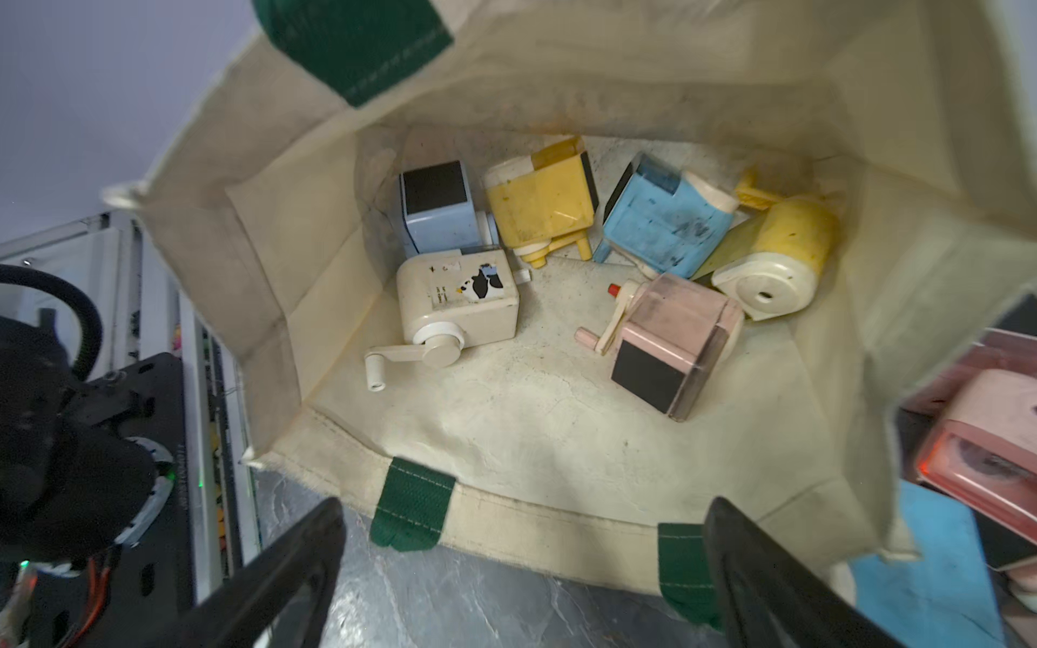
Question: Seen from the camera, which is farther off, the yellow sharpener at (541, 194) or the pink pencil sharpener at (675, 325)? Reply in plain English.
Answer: Of the yellow sharpener at (541, 194) and the pink pencil sharpener at (675, 325), the one farther from the camera is the yellow sharpener.

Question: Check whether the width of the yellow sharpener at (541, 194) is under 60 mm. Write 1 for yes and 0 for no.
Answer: 0

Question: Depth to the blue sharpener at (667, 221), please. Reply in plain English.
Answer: The blue sharpener at (667, 221) is at a depth of 257 mm.

